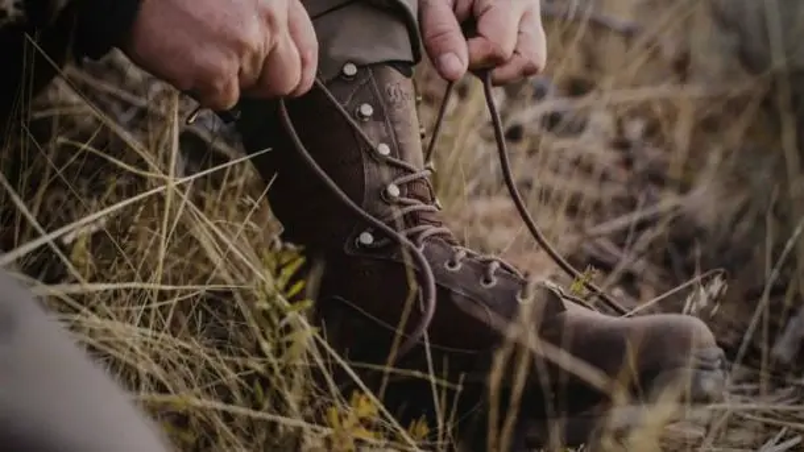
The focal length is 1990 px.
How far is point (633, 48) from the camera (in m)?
1.545
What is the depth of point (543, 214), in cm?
146.5
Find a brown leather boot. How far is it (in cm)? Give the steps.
Location: (464, 277)
Endpoints: (243, 119), (705, 399)
Apparent span = sqrt((705 - 243)**2 + (399 - 119)**2) = 540 px
Real span ~ 36.5 cm
Depth = focal length * real span / apparent span = 1990 * 36.5 / 540 = 134.5 cm
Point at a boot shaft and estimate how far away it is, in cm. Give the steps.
Location: (347, 156)
Endpoints: (268, 193), (418, 132)
Apparent span = sqrt((418 - 268)**2 + (193 - 132)**2) = 162 px
Real span ~ 11.0 cm
Depth = focal length * real span / apparent span = 1990 * 11.0 / 162 = 135.1 cm
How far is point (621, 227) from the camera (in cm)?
150.8
